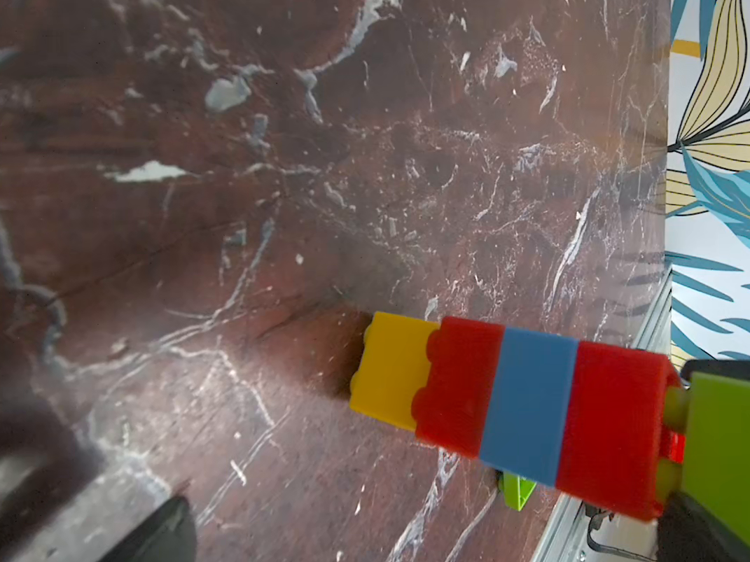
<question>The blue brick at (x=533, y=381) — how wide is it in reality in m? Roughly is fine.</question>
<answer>0.02 m</answer>
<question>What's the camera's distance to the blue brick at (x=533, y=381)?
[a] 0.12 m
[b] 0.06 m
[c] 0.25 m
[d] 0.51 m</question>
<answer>a</answer>
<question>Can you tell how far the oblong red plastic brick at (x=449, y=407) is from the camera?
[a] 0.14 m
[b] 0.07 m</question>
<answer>a</answer>
